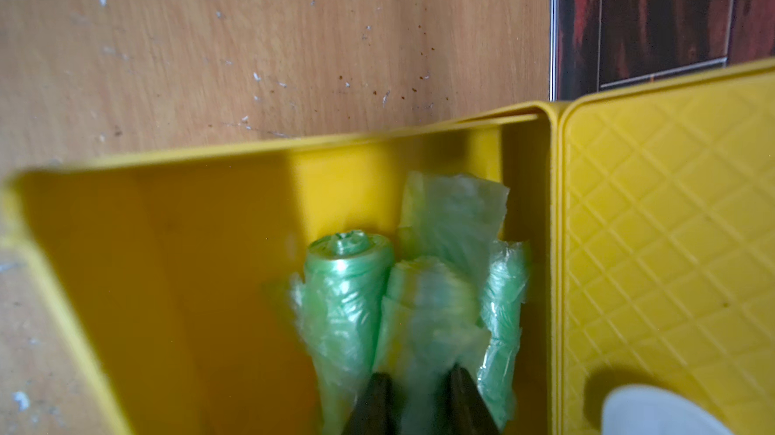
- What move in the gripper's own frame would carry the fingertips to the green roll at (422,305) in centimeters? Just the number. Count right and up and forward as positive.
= (+0.3, +2.5, +0.8)
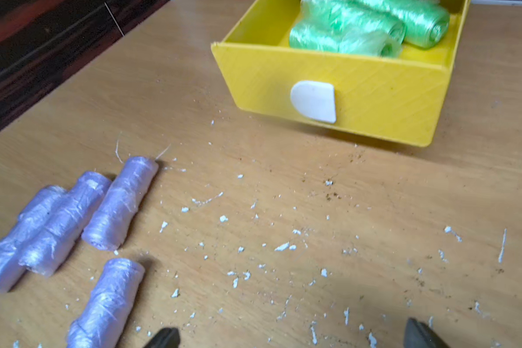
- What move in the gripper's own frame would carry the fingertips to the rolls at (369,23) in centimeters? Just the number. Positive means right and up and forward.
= (+7.5, +8.2, +23.7)
